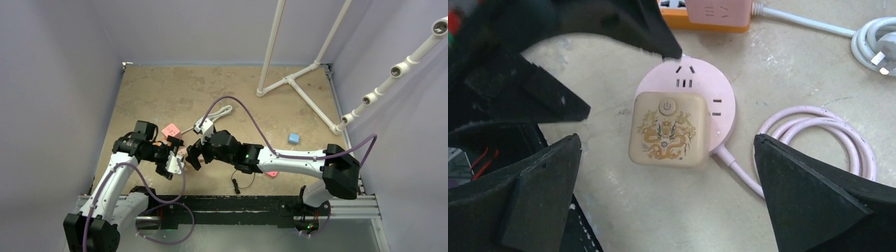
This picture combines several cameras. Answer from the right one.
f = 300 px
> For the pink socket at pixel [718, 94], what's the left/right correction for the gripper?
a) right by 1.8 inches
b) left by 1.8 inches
a
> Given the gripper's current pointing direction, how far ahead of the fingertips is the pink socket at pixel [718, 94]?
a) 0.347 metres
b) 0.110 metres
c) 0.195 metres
b
